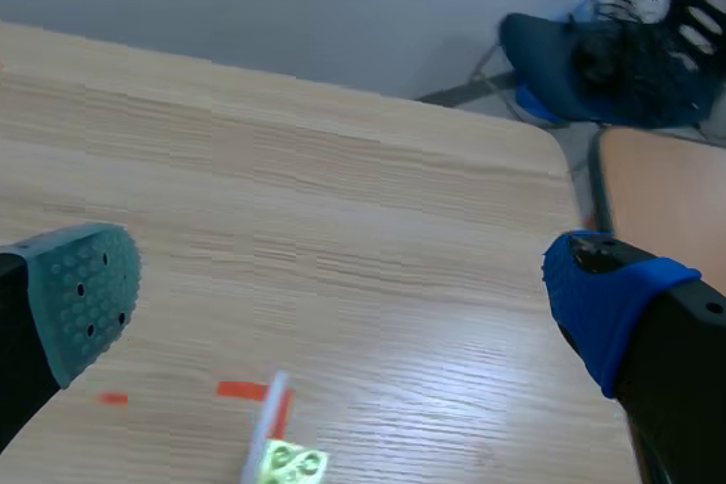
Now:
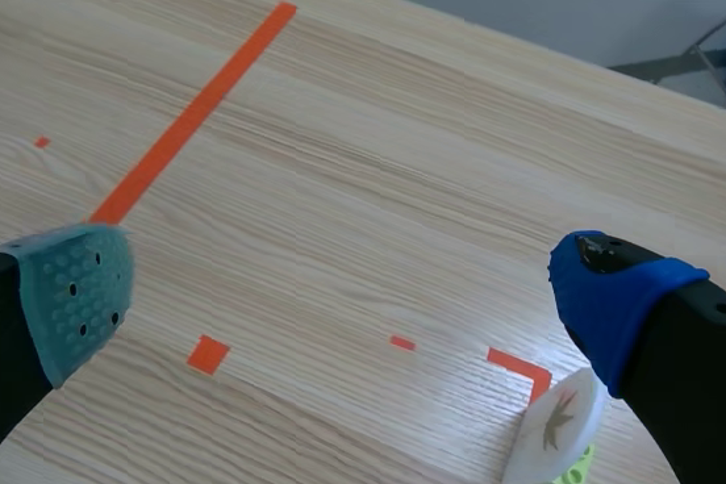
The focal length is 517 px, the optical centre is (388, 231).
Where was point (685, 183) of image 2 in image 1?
[422, 179]
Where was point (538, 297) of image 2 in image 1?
[276, 316]
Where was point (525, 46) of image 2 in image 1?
[258, 75]
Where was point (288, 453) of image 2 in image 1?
out of view
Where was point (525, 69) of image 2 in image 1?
[258, 95]
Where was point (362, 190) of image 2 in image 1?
hidden
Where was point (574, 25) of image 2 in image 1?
[366, 66]
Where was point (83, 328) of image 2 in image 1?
on the gripper
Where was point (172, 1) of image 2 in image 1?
out of view
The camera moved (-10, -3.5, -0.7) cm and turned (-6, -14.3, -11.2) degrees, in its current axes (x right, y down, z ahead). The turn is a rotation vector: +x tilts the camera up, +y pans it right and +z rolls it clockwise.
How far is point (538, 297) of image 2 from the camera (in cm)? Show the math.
Match in image 1: (276, 316)
Lens distortion: small
Corrected for the turn = (276, 316) rotated by (6, 14.3, 11.2) degrees = (398, 250)
Disparity in x = 398 − 538 = -140 px
Pixels from centre = 398 − 388 = 10 px
Depth = (focal length × move right − pixels from centre × move ahead) / disparity = (517 × (-10) − 10 × (-0.7)) / (-140) = (-5170 − (-7)) / (-140) = -5163 / (-140) = 36.9 cm
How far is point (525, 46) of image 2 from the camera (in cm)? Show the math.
Match in image 1: (258, 75)
Lens distortion: small
Corrected for the turn = (258, 75) rotated by (6, 14.3, 11.2) degrees = (425, 8)
Disparity in x = 425 − 525 = -100 px
Pixels from centre = 425 − 388 = 37 px
Depth = (focal length × move right − pixels from centre × move ahead) / disparity = (517 × (-10) − 37 × (-0.7)) / (-100) = (-5170 − (-25.9)) / (-100) = -5144.1 / (-100) = 51.4 cm
